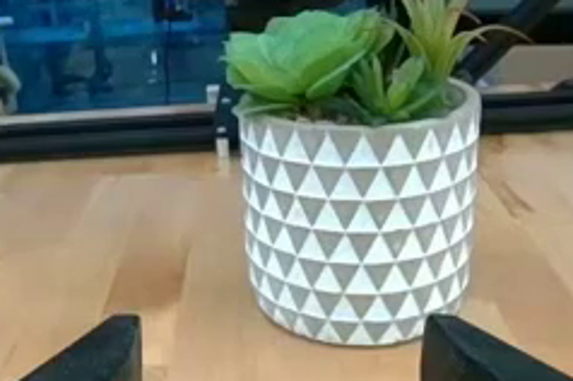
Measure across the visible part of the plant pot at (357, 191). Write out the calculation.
True size: about 12.6 cm
Edge pixels: (247, 222), (474, 212)
Size in the image = sqrt((474 - 247)^2 + (222 - 212)^2) = 227 px
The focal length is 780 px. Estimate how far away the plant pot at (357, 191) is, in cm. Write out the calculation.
Distance from the camera = focal length * true size / size in the image = 780 * 12.6 / 227 = 43.3 cm
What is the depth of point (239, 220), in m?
0.621
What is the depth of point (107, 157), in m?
0.811
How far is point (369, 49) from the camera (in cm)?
42.8
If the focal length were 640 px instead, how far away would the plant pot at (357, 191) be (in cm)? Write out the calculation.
Distance from the camera = focal length * true size / size in the image = 640 * 12.6 / 227 = 35.5 cm
